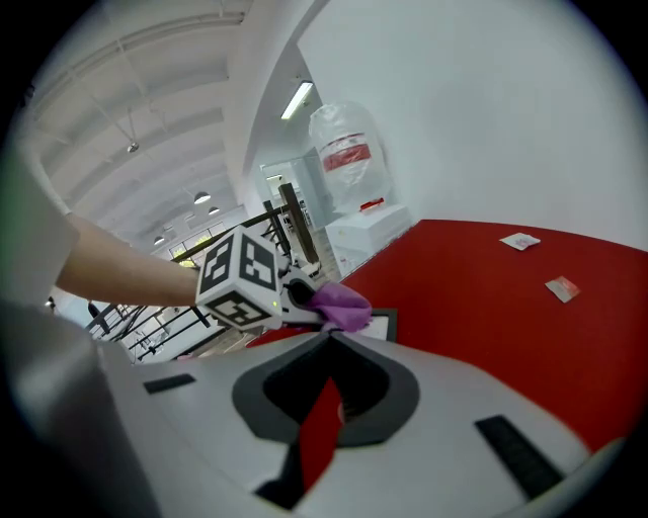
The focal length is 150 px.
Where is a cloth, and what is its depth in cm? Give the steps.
Pixel: (340, 305)
Edge pixels: (317, 290), (368, 323)
Size in the image = sqrt((368 - 317)^2 + (323 - 290)^2) = 61 px
Real size ≈ 9.9 cm
Depth = focal length * real size / size in the image = 150 * 9.9 / 61 = 24.3 cm
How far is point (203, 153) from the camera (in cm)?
314.2
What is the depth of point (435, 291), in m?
0.267
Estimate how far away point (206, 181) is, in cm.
376.6
